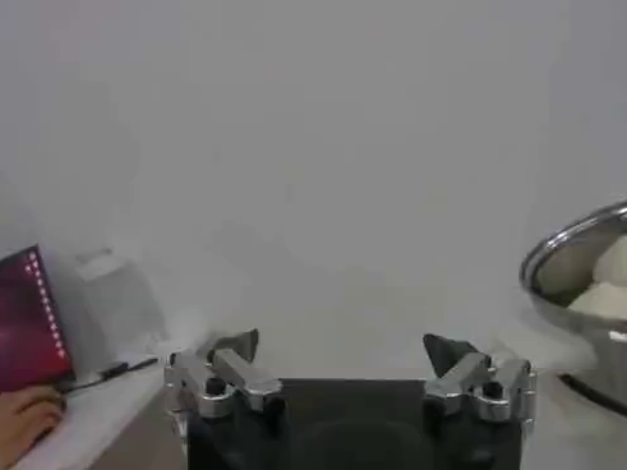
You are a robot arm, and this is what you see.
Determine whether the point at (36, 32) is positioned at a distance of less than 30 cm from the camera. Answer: no
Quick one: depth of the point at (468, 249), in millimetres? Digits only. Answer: 665
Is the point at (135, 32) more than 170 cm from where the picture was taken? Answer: no
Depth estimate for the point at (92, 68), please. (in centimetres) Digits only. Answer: 72.7
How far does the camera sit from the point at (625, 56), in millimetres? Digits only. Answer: 560
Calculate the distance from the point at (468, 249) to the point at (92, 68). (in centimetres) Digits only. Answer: 70.1
